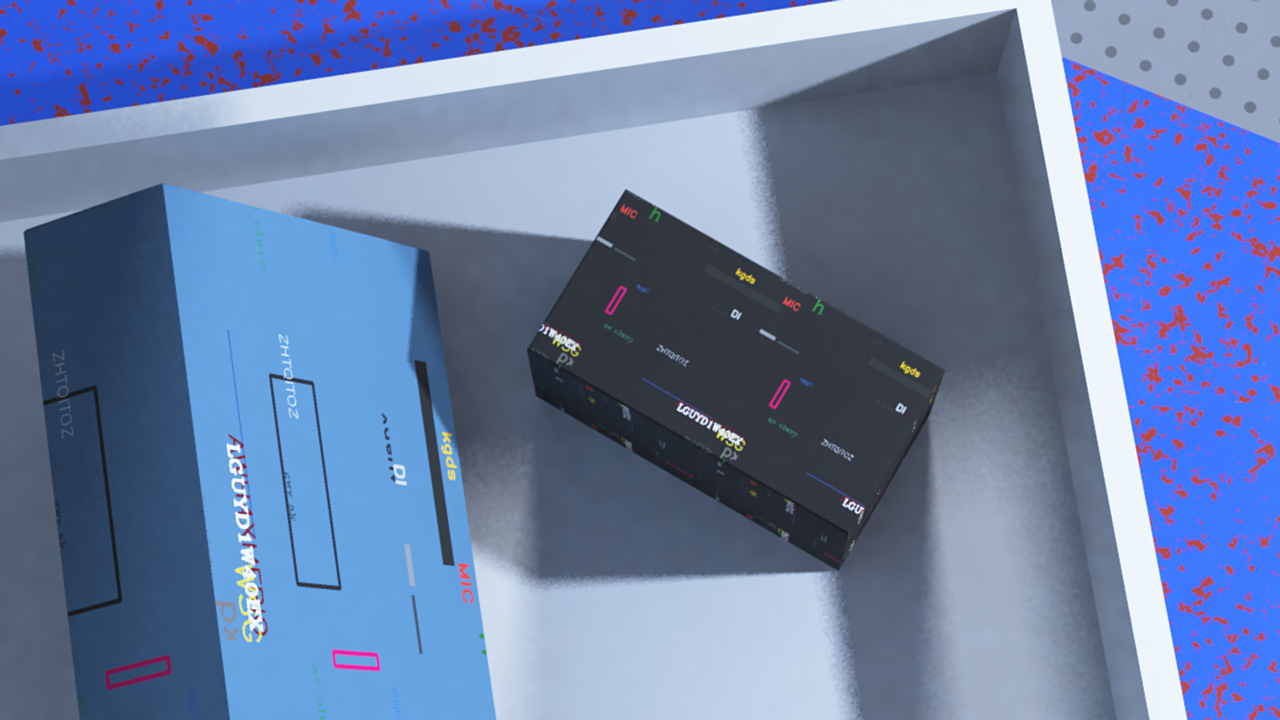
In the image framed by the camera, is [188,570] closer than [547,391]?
Yes

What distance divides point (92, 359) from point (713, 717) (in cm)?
25.6

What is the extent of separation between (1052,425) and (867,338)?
0.334 feet

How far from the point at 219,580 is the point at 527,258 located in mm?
223

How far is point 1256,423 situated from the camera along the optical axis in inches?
46.44

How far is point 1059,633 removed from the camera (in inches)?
45.70

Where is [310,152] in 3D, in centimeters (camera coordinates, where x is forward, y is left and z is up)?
(117.4, 11.5, 7.3)

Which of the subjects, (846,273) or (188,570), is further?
(846,273)

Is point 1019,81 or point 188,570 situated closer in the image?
point 188,570

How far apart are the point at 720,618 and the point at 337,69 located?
0.243 meters

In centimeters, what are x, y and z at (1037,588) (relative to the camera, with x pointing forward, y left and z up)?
(116.4, -13.8, -7.9)

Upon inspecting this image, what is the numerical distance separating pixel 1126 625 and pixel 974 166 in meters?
0.188

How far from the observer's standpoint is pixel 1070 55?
6.638 ft

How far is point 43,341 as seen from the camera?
1.057 metres

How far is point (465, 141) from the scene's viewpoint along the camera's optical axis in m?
1.189

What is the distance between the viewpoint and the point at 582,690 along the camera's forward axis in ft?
3.801

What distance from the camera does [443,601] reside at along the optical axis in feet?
3.667

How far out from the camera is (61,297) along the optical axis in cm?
105.5

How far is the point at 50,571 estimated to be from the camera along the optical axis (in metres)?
1.170

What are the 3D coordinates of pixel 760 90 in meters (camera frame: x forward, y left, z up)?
(1.183, -0.042, 0.095)

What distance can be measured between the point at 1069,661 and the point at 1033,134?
0.597 feet
